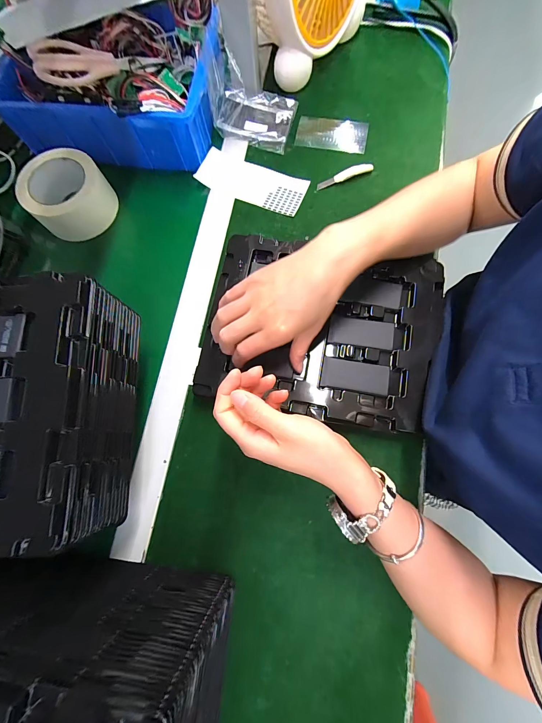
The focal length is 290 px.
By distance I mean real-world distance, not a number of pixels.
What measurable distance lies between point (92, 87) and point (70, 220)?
0.593 feet

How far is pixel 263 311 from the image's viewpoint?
28.5 centimetres

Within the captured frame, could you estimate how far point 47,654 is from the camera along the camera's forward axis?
186 mm

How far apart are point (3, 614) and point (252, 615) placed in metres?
0.215

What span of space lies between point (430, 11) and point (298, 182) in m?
0.399

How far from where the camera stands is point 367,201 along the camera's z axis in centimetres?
43.4

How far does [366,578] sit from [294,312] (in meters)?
0.295

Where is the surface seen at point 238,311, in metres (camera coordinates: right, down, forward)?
(-0.033, -0.050, 0.296)

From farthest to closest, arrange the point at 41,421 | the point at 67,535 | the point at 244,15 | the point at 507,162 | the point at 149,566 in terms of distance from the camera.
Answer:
the point at 244,15 → the point at 149,566 → the point at 507,162 → the point at 41,421 → the point at 67,535

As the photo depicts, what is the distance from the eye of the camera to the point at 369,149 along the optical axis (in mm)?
456

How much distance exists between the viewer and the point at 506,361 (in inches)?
8.78

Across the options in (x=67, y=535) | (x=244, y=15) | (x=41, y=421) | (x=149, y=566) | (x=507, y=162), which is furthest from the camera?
(x=244, y=15)

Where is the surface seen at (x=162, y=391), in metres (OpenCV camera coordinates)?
(-0.141, 0.041, 0.379)

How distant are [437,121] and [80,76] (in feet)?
1.684

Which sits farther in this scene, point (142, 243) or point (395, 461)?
point (142, 243)

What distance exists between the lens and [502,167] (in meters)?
0.282

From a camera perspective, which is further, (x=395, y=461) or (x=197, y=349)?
(x=197, y=349)

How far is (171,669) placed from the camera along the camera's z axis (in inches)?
7.34

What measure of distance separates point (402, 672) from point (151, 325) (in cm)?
55.3

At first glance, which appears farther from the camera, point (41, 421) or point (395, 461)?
point (395, 461)

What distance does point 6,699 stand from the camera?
0.522 feet

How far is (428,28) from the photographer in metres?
0.503

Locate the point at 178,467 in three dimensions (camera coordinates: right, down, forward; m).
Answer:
(-0.111, 0.128, 0.344)
